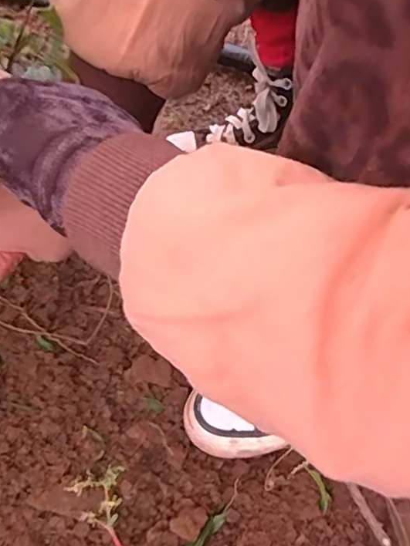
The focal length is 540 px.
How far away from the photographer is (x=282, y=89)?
51.7 cm

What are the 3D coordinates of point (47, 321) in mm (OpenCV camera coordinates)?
(-144, 44, 509)

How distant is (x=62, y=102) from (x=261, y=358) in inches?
5.35

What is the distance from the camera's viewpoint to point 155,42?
0.978 feet

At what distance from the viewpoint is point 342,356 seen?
0.132 meters

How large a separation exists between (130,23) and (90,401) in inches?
11.50

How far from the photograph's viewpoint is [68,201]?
0.200m

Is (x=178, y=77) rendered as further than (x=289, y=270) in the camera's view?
Yes

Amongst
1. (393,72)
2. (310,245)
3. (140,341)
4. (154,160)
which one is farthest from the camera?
(140,341)

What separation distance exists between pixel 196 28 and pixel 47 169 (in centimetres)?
15.1

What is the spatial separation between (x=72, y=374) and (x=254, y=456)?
0.168m

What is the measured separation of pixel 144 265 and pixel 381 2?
0.311ft

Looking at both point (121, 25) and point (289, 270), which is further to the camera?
point (121, 25)

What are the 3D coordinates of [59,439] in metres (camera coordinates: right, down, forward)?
(-0.111, 0.128, 0.423)

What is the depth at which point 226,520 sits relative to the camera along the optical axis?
396 mm

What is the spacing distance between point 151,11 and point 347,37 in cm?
19.0

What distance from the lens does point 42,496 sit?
38.9 cm

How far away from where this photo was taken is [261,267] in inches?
5.78

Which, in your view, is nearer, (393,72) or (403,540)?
(393,72)

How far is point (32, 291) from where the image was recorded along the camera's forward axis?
510 millimetres

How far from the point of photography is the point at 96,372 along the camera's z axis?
1.537 feet

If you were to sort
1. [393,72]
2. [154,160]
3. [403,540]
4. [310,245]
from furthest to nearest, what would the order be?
1. [403,540]
2. [154,160]
3. [310,245]
4. [393,72]

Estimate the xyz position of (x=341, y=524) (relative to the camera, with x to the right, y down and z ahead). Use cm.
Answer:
(9.9, 18.2, 38.3)
